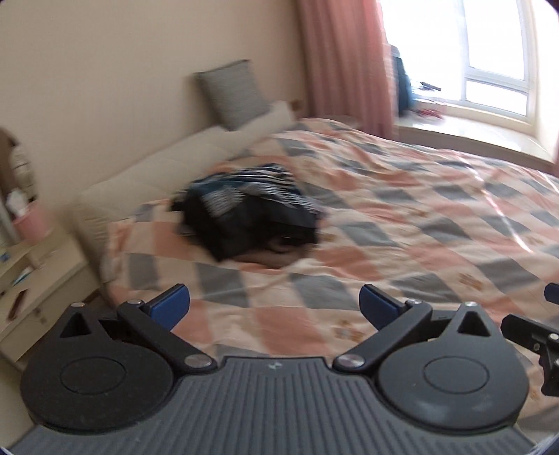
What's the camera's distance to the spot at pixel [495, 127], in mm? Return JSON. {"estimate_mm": 1671}
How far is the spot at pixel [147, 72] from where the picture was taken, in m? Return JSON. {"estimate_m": 1.001}
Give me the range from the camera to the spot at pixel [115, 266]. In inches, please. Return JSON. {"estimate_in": 29.6}
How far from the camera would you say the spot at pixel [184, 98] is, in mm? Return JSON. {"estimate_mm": 1202}
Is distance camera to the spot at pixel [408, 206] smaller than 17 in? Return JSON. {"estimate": false}
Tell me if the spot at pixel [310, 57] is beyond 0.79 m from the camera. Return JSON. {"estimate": true}
